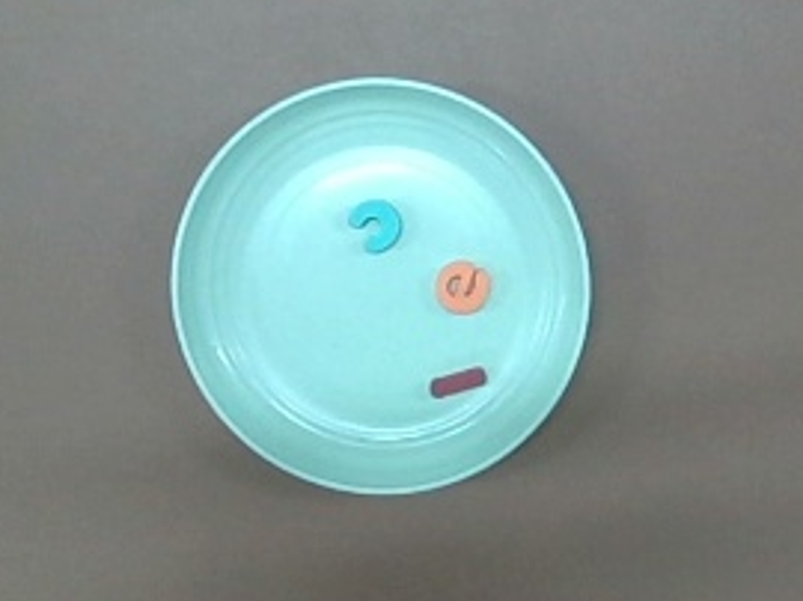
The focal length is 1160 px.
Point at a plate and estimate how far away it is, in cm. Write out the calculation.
Location: (379, 263)
Opposite edges: (173, 285), (590, 285)
Size in pixels = 590 - 173 = 417 px
Physical size ≈ 19.6 cm
Distance = focal length · physical size / size in pixels = 1160 · 19.6 / 417 = 54.5 cm
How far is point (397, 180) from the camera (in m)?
0.555
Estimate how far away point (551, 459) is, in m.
0.584
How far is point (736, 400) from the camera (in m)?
0.579
